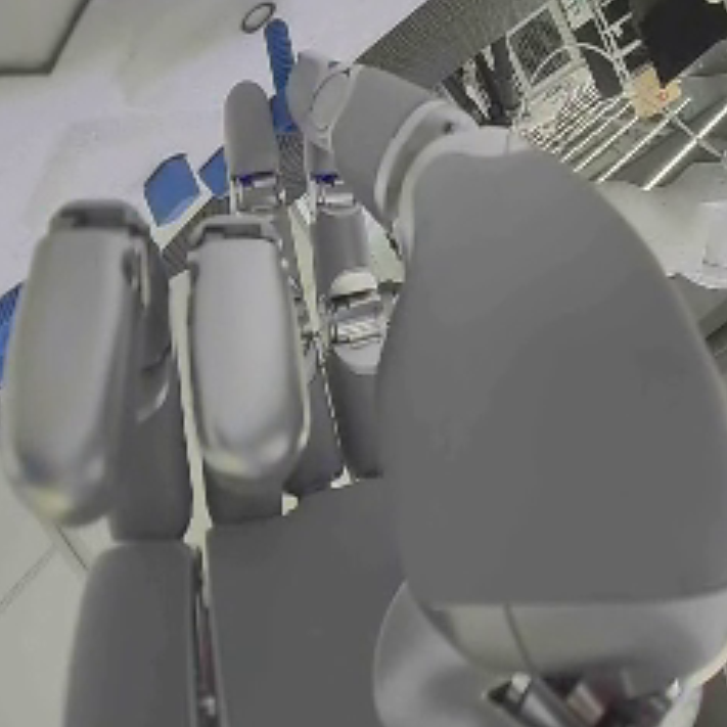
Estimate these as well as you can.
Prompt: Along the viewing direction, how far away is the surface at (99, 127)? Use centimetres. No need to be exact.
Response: It's about 11 centimetres away.

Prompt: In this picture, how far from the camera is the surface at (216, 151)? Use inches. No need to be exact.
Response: 8 inches, roughly.

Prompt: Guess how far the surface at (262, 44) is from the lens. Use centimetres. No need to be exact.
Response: 13 centimetres.

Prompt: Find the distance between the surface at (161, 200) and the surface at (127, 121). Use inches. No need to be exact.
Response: approx 2 inches

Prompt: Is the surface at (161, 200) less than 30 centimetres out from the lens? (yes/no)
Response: yes

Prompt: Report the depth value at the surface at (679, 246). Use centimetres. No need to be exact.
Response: Around 34 centimetres.

